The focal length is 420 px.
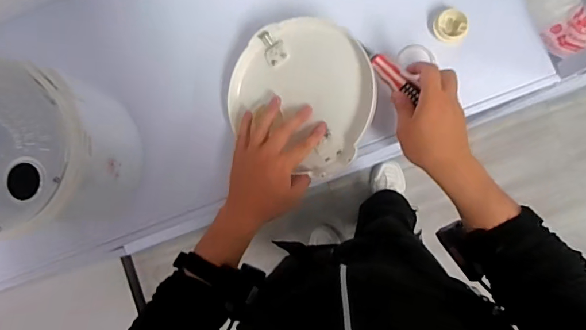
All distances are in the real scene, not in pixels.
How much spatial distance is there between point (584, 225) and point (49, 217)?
1634 mm

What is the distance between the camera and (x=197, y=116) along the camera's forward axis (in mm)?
711

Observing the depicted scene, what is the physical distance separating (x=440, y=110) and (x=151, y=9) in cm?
44.4

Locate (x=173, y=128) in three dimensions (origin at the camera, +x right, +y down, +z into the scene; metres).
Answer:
(-0.198, -0.060, 0.690)

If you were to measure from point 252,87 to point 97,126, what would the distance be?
0.23 meters

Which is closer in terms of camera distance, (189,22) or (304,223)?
(189,22)

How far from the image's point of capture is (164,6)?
64.0cm

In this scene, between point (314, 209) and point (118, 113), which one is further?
point (314, 209)

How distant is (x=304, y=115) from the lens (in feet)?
1.87

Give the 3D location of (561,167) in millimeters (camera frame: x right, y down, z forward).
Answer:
(921, 7, 1457)

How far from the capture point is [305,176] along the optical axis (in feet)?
1.83

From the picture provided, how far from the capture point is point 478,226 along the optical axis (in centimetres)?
46.2

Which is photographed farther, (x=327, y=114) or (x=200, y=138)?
(x=200, y=138)

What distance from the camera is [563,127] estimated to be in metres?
1.43

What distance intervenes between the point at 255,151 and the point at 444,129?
23.1cm

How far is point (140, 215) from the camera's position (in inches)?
27.21

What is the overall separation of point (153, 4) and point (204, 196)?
32.5 centimetres

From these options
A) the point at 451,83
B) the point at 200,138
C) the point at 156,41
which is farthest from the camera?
the point at 200,138

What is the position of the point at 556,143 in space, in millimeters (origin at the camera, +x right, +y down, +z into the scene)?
(893, -73, 1440)

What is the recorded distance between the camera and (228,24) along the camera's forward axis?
698mm

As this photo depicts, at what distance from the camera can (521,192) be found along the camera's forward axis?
1.48 metres

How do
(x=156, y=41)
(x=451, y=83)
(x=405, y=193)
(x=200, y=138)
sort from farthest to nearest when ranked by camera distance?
(x=405, y=193), (x=200, y=138), (x=156, y=41), (x=451, y=83)

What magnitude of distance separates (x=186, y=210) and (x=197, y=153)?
0.10m
